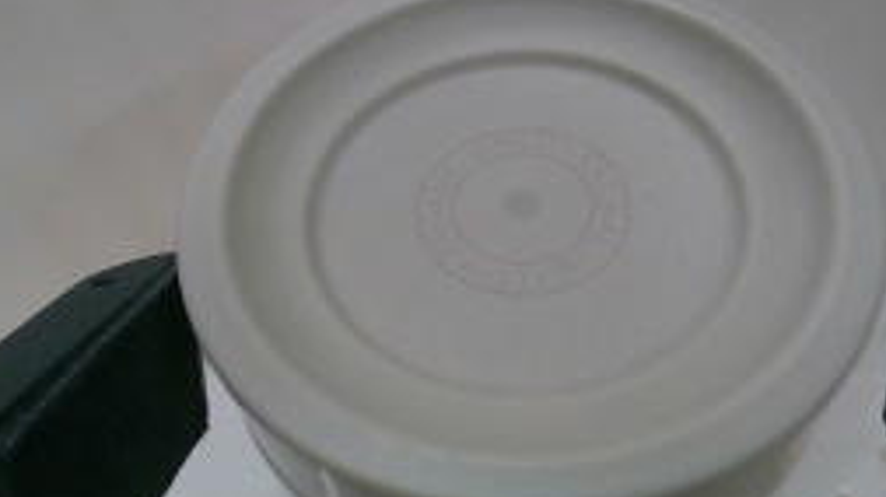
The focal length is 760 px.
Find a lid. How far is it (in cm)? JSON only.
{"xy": [534, 243], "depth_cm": 8.8}
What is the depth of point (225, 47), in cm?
14.4
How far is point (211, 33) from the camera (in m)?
0.141
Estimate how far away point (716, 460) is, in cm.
6.6
